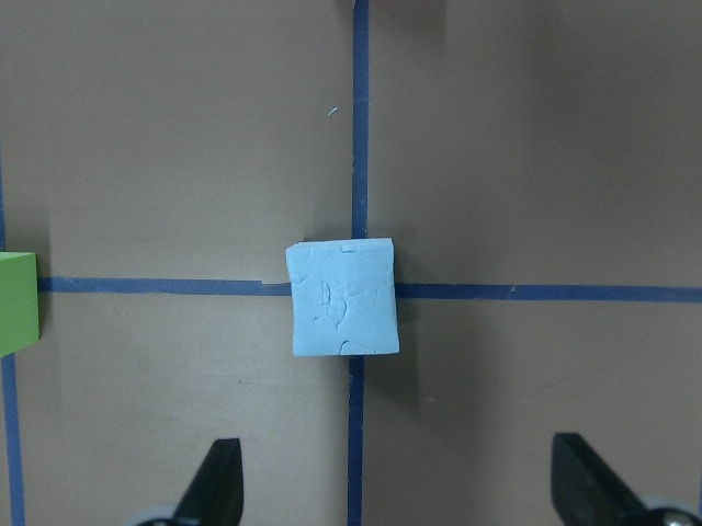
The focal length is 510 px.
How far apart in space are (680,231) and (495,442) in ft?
0.595

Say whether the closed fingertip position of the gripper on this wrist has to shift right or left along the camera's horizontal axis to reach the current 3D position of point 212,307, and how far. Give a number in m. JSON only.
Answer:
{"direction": "left", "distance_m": 0.106}

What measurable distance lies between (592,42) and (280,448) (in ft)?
1.084

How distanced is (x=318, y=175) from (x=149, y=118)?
0.114m

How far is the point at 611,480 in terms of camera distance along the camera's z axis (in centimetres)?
11.7

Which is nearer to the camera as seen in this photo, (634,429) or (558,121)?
(558,121)

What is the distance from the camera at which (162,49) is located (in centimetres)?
31.9

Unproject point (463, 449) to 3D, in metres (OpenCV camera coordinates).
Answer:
(0.074, 0.125, 0.344)

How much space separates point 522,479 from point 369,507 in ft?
0.350

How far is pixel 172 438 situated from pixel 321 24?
29.0cm

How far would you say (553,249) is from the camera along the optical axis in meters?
0.327

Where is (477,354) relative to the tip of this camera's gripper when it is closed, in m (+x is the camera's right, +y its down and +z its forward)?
(0.069, 0.002, 0.176)

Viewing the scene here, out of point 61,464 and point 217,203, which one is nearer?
point 217,203

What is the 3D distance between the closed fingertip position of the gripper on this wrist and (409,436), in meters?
0.195

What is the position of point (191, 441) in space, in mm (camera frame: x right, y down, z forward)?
(-112, 121, 350)

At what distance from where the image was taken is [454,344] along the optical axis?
1.102ft

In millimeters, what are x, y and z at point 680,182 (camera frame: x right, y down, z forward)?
(206, -52, 319)

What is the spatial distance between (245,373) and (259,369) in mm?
10

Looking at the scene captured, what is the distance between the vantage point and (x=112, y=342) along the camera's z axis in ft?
1.125

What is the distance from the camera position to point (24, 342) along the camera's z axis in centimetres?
33.0

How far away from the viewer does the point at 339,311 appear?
0.903 feet

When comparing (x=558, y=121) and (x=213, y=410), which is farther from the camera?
(x=213, y=410)

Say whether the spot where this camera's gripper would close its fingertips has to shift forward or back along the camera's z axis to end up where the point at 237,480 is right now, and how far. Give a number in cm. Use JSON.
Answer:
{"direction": "back", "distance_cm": 1.8}

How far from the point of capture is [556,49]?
1.024ft

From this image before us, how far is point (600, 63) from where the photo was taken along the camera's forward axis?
0.312 meters
